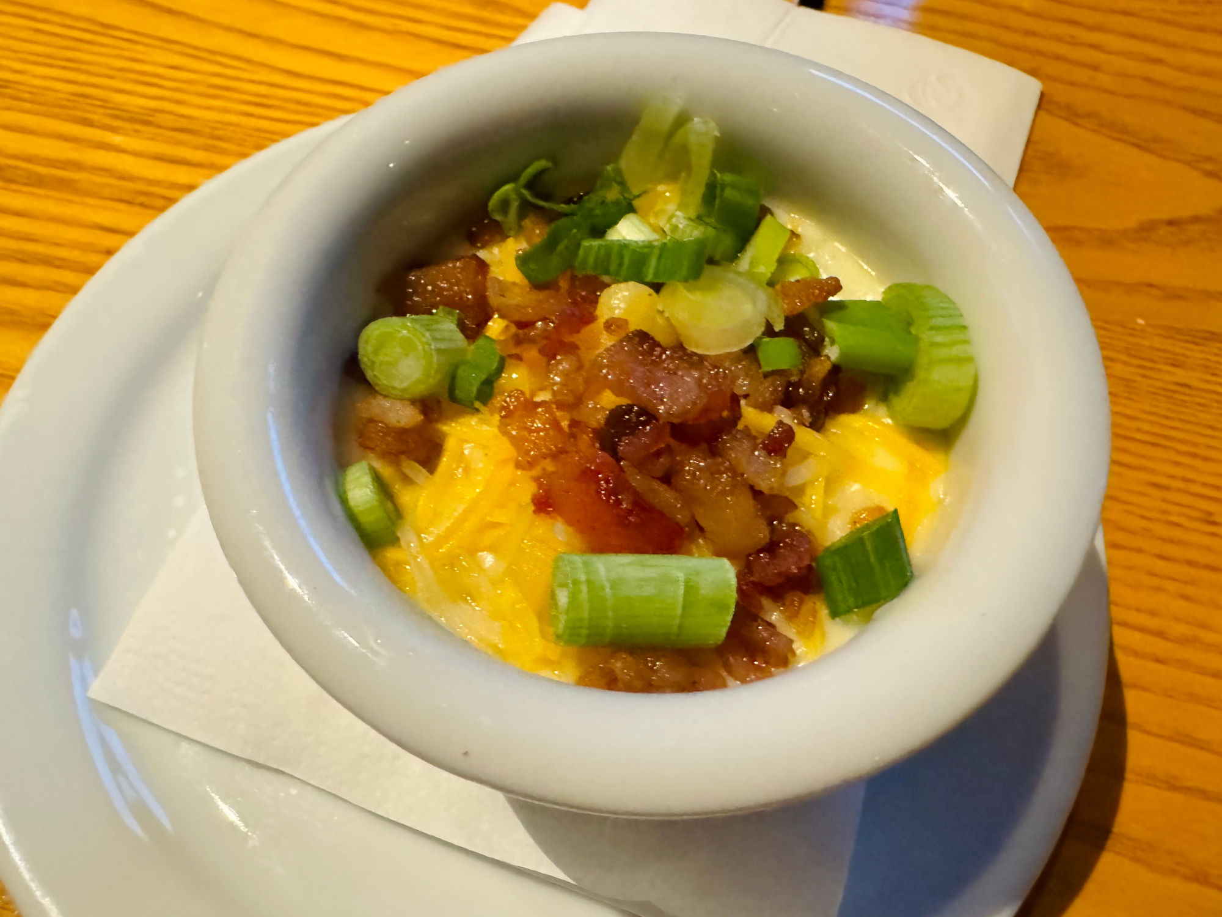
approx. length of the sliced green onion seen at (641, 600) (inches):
0.9
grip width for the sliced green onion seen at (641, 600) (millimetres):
11
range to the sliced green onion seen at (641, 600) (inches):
5.7
